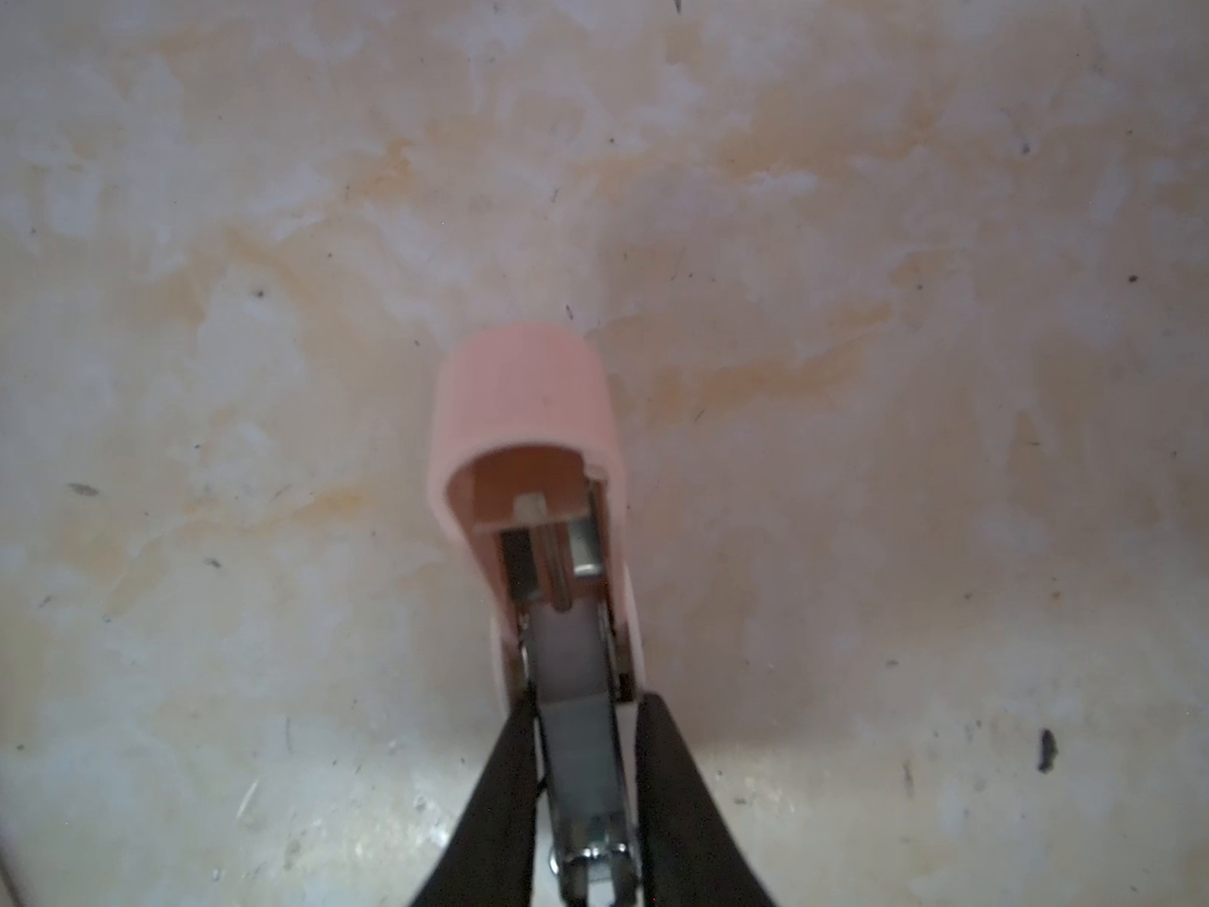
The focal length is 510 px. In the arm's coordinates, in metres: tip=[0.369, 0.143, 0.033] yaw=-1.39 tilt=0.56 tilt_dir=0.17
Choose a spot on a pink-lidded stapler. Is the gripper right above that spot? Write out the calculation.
Pink-lidded stapler: pixel (639, 852)
Going straight down, the gripper lands at: (575, 733)
Offset right in the image ~ 0.007 m
Offset up in the image ~ 0.001 m
Image right, in the arm's axes = (cos(yaw), sin(yaw)) = (cos(-1.39), sin(-1.39)) = (0.180, -0.984)
Image up, in the arm's axes = (-sin(yaw), cos(yaw)) = (0.984, 0.180)
Move = offset right * image right + offset up * image up = 0.007 * (0.180, -0.984) + 0.001 * (0.984, 0.180) = (0.002, -0.007) m
New position = tip + move = (0.369, 0.143) + (0.002, -0.007) = (0.371, 0.136) m
Length of the move = sqrt(0.002**2 + (-0.007)**2) = 0.007 m
Lined up (within 0.02 m)? 0.007 < 0.02, so yes
